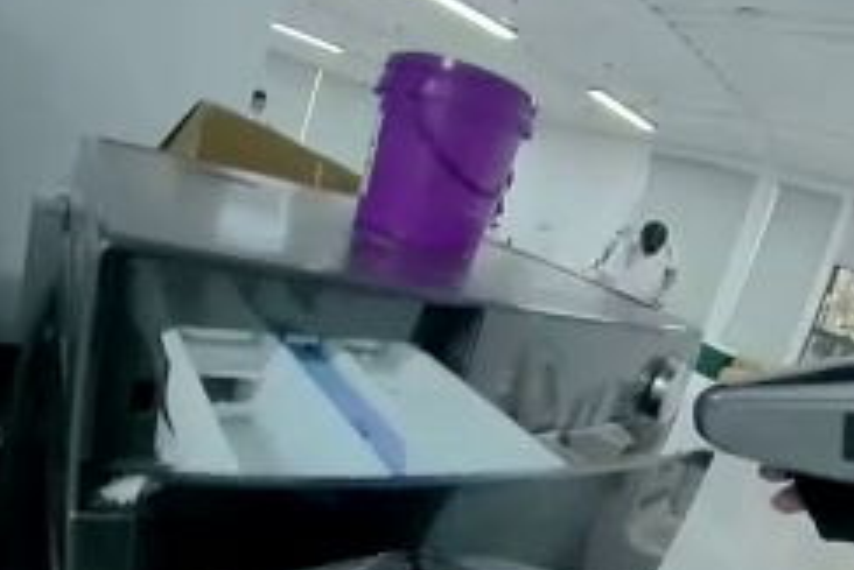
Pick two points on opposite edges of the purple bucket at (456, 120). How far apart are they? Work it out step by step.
Actual size ≈ 13.1 cm
Edges: (381, 138), (508, 176)
Apparent size = √((508 − 381)² + (176 − 138)²) = 133 px
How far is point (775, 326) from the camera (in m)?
4.919
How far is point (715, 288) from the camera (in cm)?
533.0
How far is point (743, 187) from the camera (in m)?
5.272
